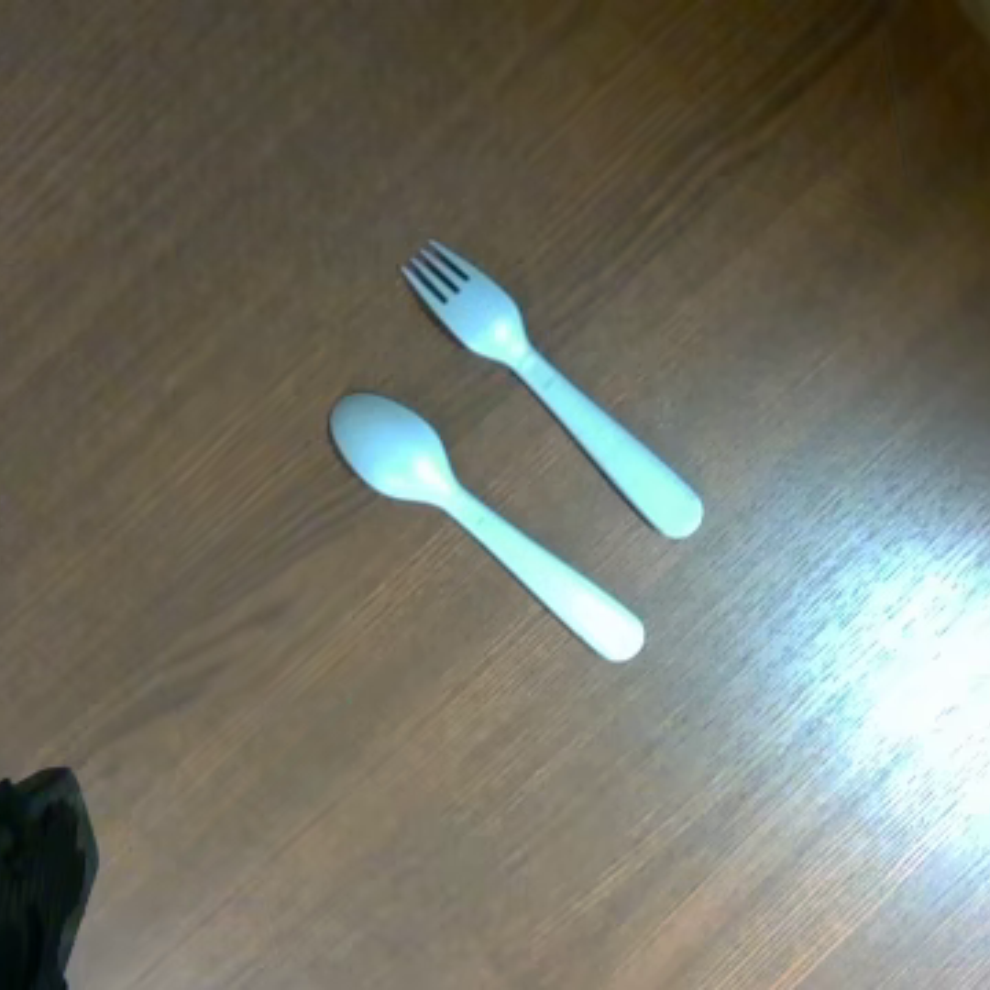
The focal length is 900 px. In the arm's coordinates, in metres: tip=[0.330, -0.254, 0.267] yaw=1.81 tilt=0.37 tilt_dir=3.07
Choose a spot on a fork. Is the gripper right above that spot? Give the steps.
Fork: at (457, 290)
Spot straight below the gripper: (444, 527)
Gap right in the picture ≈ 0.006 m
Gap up in the picture ≈ 0.095 m
Picture right, in the arm's axes = (cos(yaw), sin(yaw)) = (cos(1.81), sin(1.81)) = (-0.237, 0.972)
Picture up, in the arm's axes = (-sin(yaw), cos(yaw)) = (-0.972, -0.237)
Move = gap right × picture right + gap up × picture up = 0.006 × (-0.237, 0.972) + 0.095 × (-0.972, -0.237) = (-0.094, -0.017) m
New position = tip + move = (0.330, -0.254) + (-0.094, -0.017) = (0.236, -0.271) m
Length of the move = √((-0.094)² + (-0.017)²) = 0.096 m
Lined up (within 0.02 m)? 0.096 ≥ 0.02, so no
